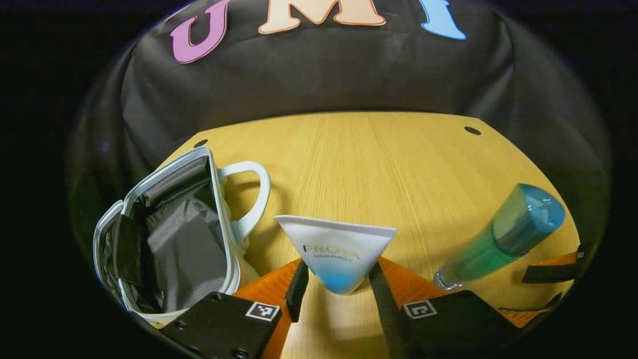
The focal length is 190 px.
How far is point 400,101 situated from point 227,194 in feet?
1.76

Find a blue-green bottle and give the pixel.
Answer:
(502, 233)

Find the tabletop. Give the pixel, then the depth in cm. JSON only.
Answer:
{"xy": [472, 130], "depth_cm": 37.2}

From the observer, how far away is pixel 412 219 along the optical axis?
0.20 m

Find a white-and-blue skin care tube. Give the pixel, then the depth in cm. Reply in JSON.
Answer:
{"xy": [337, 245], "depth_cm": 7.8}

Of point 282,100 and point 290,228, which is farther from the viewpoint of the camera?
point 282,100

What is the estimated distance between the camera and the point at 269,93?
50.1cm

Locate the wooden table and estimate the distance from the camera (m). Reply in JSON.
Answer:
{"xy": [371, 159], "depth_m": 0.313}

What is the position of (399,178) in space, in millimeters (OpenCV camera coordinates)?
(124, -3, 263)

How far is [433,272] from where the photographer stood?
13.9cm

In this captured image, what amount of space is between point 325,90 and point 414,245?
0.51m

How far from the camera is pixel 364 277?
10.5 cm

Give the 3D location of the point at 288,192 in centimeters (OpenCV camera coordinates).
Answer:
(-4.7, 2.2, 27.4)

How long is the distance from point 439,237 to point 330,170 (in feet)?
0.66

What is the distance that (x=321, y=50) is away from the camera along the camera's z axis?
0.38 meters

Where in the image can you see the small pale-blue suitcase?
(171, 239)

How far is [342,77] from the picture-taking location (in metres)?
0.45

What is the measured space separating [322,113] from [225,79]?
0.35 m

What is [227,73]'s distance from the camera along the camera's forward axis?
431 mm

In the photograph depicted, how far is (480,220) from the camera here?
0.17m

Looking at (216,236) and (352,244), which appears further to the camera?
(216,236)

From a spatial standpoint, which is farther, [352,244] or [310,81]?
[310,81]
